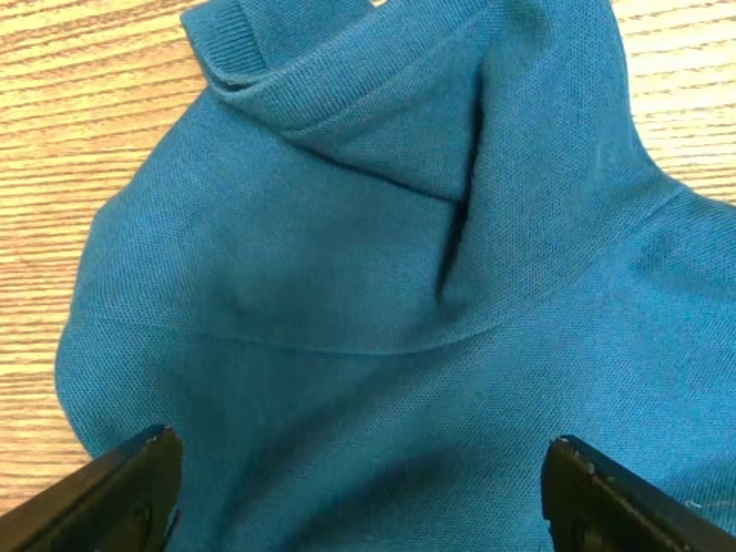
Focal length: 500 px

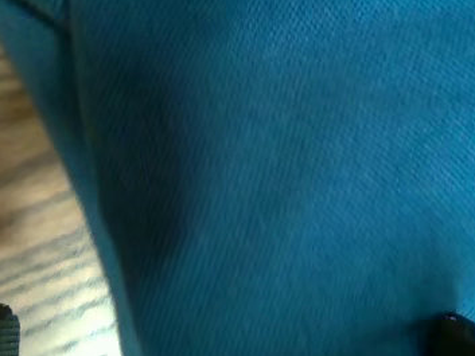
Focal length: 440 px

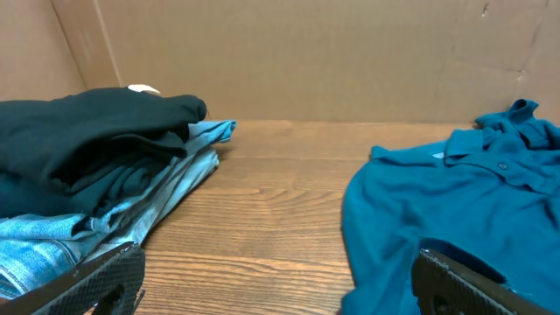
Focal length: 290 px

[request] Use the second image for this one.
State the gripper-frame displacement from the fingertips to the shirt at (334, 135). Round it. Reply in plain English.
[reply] 2 cm to the right, 4 cm up and 1 cm forward to get there.
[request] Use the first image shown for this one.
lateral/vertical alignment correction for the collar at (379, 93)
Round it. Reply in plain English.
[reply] Approximately 0 cm to the right and 6 cm up.
